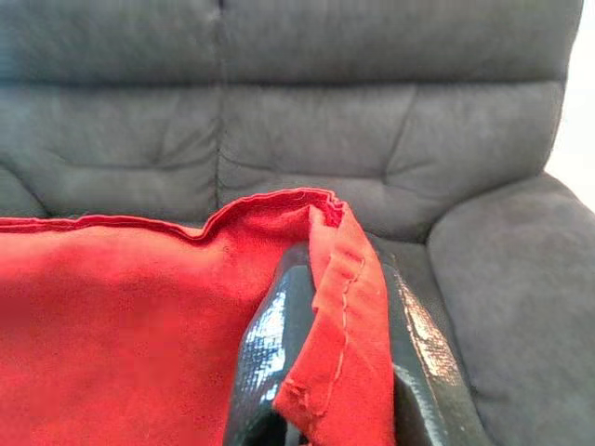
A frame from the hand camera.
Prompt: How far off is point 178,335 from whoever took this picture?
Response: 10.0 cm.

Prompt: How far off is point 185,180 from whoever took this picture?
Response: 87.6 cm.

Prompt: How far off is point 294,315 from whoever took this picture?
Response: 6.0 cm.

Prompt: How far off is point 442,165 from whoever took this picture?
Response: 73.3 cm.

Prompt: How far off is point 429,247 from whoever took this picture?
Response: 73.6 cm.

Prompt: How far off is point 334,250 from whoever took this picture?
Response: 6.8 cm.

